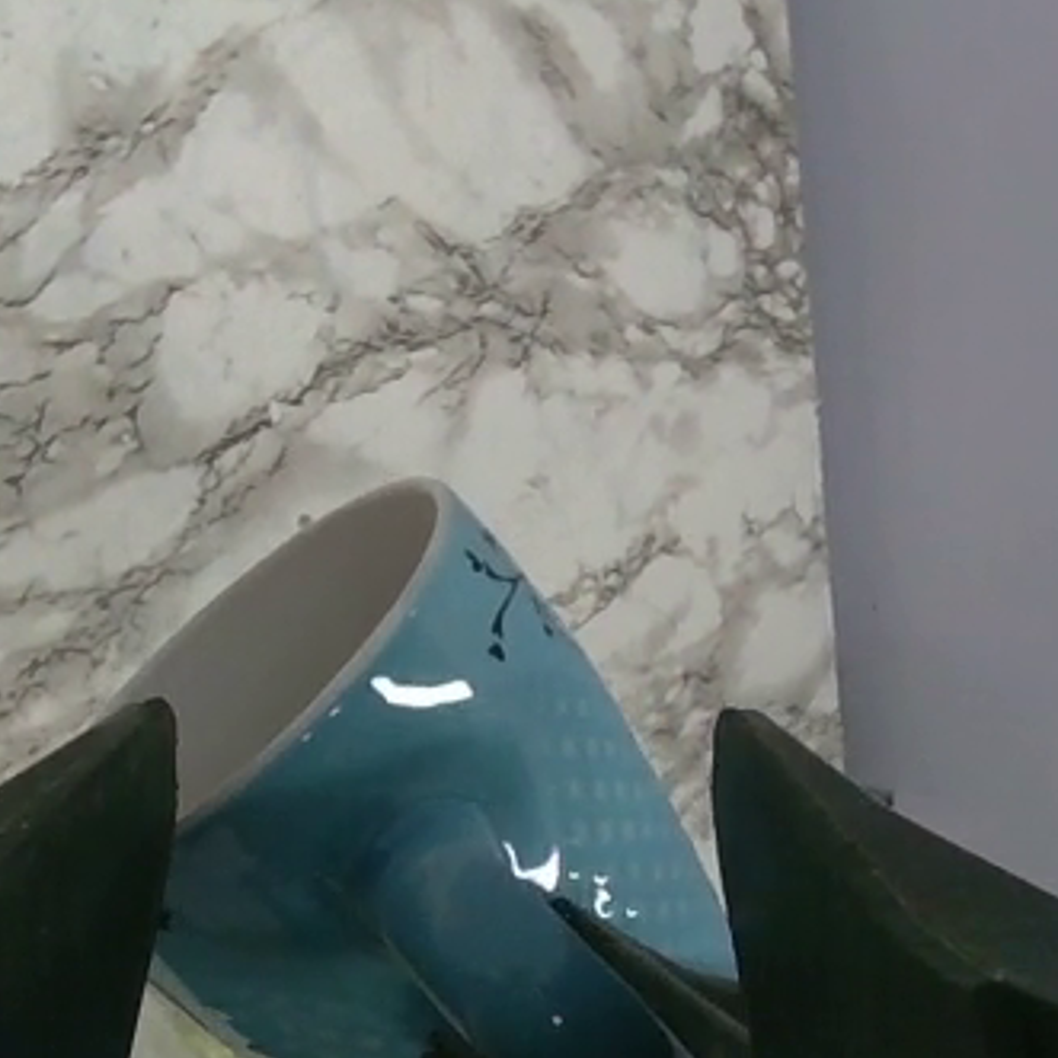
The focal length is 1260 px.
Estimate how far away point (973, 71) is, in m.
0.618
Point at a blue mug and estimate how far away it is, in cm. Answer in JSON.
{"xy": [407, 759], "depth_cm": 15.1}
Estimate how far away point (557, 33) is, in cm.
49.8
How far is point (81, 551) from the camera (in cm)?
35.1
